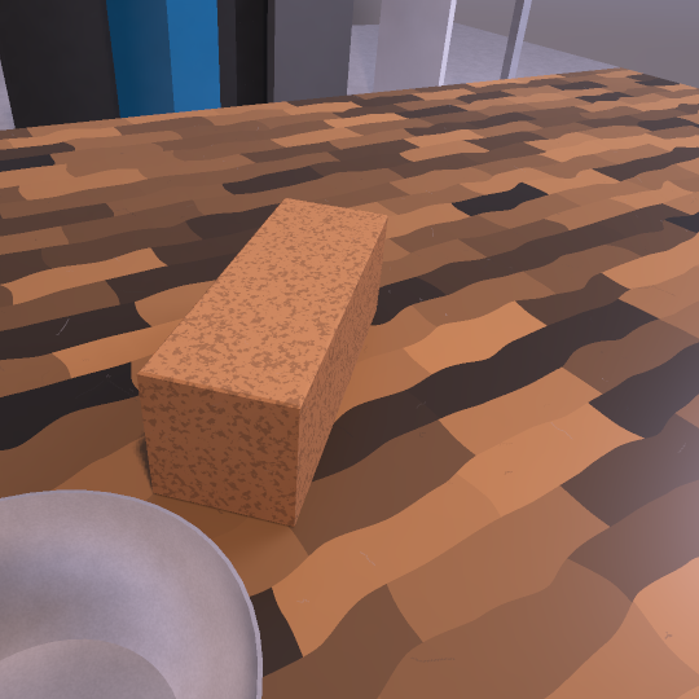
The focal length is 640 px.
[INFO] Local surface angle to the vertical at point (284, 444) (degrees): 0
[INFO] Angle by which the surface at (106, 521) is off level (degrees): 83
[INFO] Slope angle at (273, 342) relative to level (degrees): 0
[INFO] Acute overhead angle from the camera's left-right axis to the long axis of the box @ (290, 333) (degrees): 77
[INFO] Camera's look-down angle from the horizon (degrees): 35
